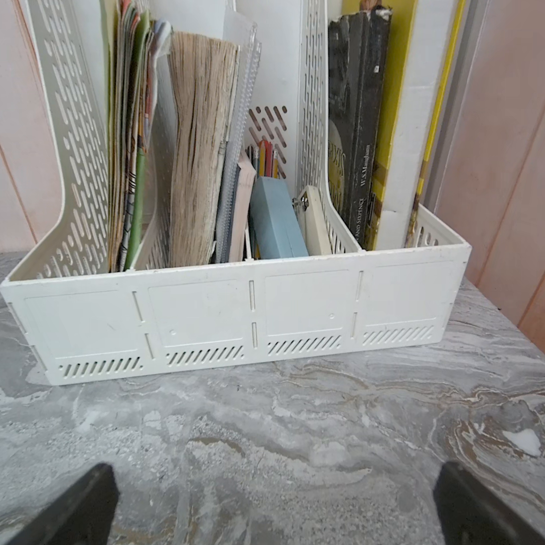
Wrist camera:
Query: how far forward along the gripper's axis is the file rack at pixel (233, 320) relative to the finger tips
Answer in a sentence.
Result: The remaining forward travel before the fingers are even with the file rack at pixel (233, 320) is 5.9 inches.
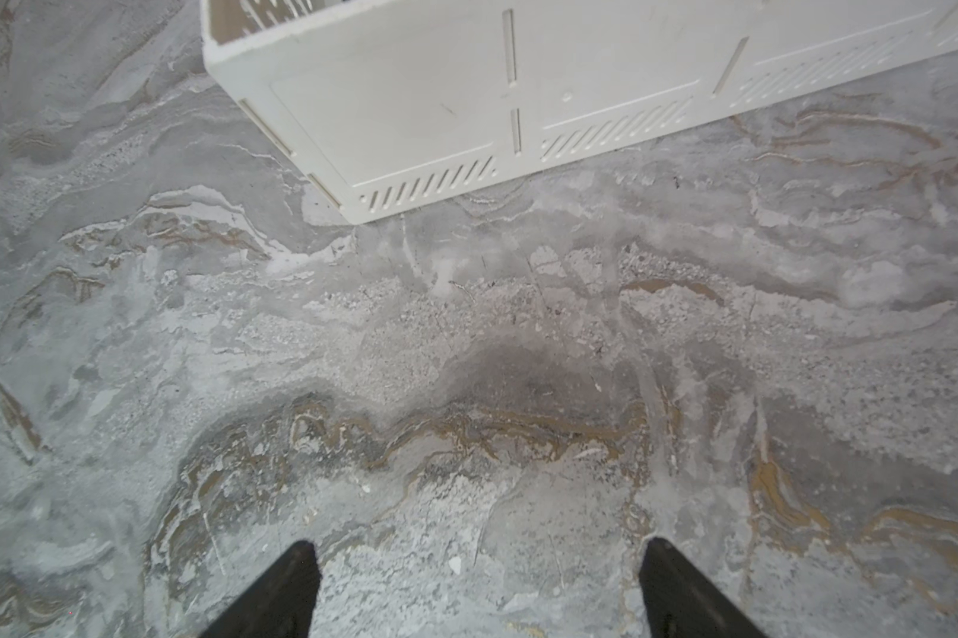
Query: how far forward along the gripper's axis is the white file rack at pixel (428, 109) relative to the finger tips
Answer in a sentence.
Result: The remaining forward travel before the fingers are even with the white file rack at pixel (428, 109) is 3.6 inches.
